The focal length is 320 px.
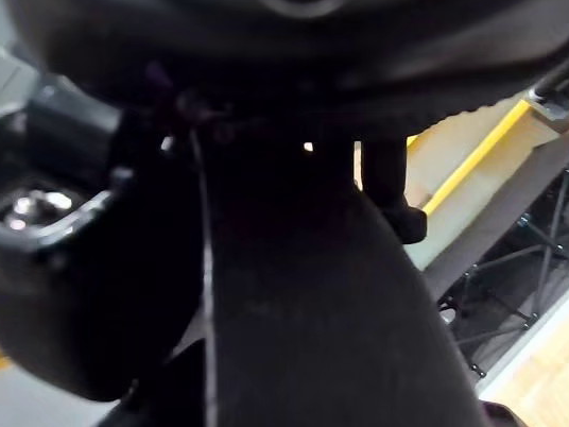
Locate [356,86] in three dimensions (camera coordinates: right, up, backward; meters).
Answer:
(0.012, 0.021, -0.055)

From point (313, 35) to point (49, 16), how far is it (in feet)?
0.123

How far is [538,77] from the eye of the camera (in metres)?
0.058

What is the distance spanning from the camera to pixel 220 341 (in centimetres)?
4.4

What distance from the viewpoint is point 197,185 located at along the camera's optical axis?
65 mm

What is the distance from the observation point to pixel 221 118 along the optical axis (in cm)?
6.0

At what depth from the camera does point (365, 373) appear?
44mm

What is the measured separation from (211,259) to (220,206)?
11 mm

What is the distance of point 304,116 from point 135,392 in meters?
0.097

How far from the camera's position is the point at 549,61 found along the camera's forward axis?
0.181 feet

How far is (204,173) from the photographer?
0.064 metres

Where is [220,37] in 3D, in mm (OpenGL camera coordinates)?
(-9, 26, -47)

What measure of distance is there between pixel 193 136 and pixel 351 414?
0.176 ft

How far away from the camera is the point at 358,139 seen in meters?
0.068

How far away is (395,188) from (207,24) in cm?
8.7

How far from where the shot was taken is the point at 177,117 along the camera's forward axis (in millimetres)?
59

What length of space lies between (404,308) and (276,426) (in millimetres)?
27

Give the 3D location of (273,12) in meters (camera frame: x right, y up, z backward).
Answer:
(-0.001, 0.028, -0.045)
